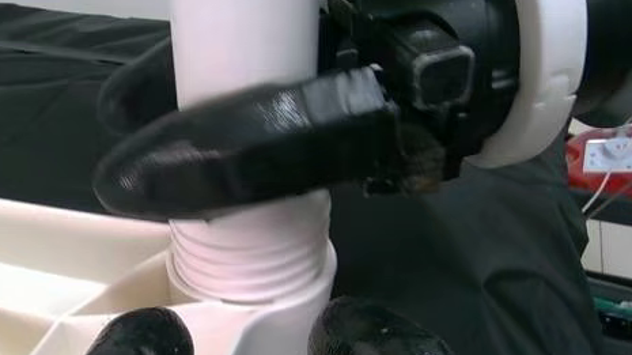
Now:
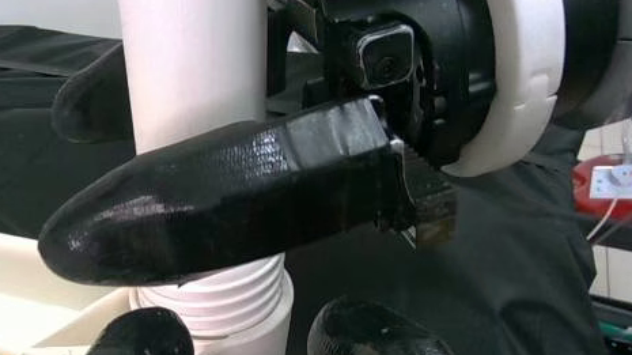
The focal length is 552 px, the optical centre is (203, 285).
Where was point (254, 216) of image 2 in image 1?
moved
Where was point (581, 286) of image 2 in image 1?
[573, 254]
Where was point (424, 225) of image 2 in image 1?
moved
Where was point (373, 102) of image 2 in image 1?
moved
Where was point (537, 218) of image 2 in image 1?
[529, 187]
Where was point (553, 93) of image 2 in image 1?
moved
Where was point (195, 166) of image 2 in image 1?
moved
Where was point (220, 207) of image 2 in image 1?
moved
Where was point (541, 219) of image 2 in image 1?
[533, 188]
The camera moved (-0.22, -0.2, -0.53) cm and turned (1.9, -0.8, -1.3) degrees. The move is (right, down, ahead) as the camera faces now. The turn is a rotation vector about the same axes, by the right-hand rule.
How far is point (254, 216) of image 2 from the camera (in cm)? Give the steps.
Same point in image 1: it moved, so can't triangulate
Depth: about 9.6 cm
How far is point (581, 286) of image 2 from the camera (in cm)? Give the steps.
Same point in image 1: (573, 254)
Lens distortion: small
Corrected for the turn = (573, 254) rotated by (-1.9, 0.8, 1.3) degrees = (584, 281)
Disparity in y = 281 - 286 = -5 px, too small to triangulate
Depth: about 24.2 cm
